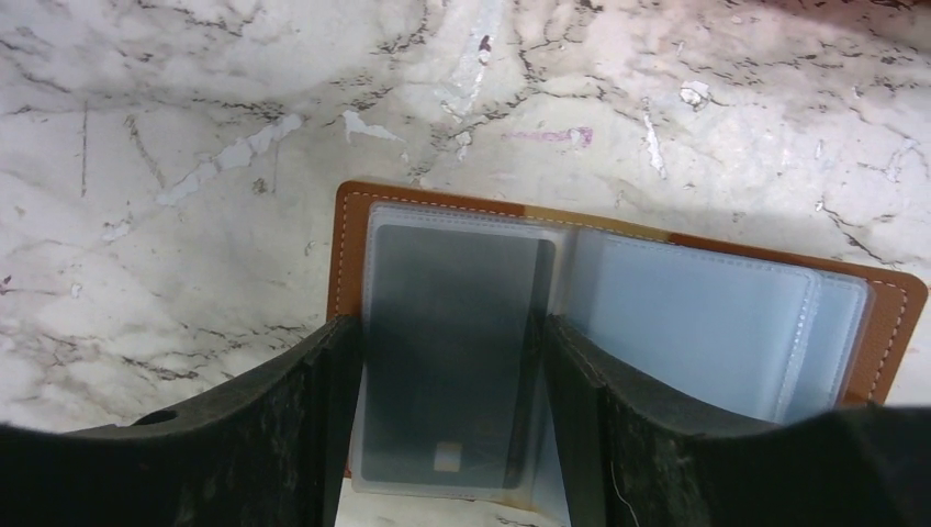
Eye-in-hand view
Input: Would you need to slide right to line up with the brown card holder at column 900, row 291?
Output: Yes.
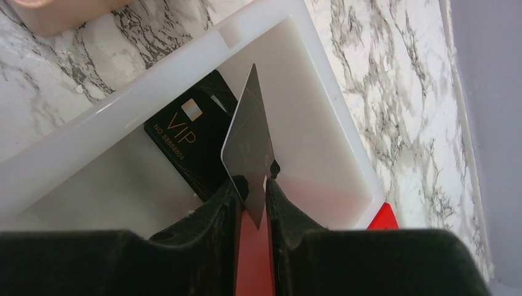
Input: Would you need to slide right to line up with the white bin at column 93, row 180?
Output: No.
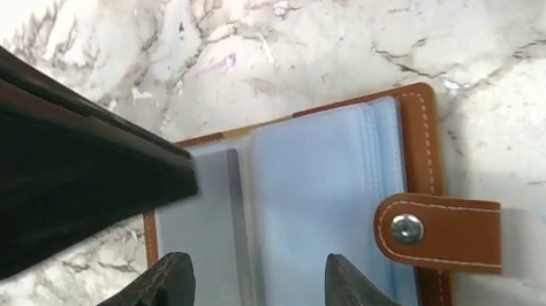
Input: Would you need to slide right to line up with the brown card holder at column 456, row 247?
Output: Yes.
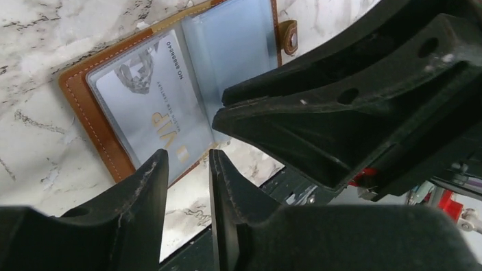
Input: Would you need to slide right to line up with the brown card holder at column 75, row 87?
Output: No.
